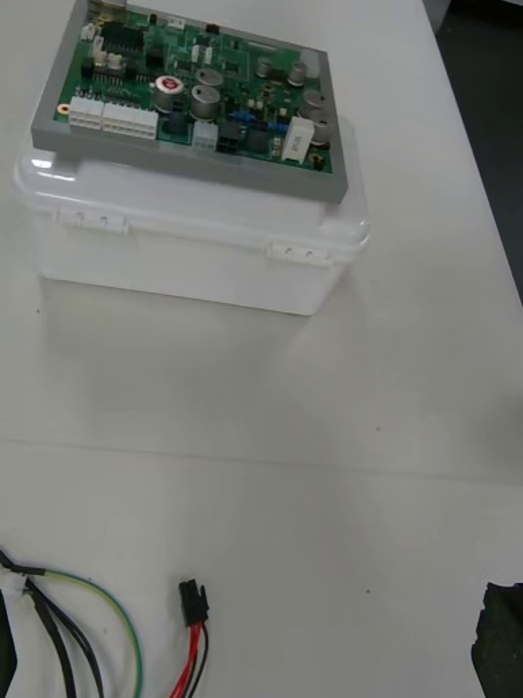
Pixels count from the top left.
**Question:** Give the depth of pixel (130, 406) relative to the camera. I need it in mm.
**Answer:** Around 381mm.

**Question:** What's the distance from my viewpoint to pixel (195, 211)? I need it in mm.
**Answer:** 351mm from the camera.

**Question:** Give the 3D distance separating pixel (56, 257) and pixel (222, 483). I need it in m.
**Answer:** Just about 0.206m.

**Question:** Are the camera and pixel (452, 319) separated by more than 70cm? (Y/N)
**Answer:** N

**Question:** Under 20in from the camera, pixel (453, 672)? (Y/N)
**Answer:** Y

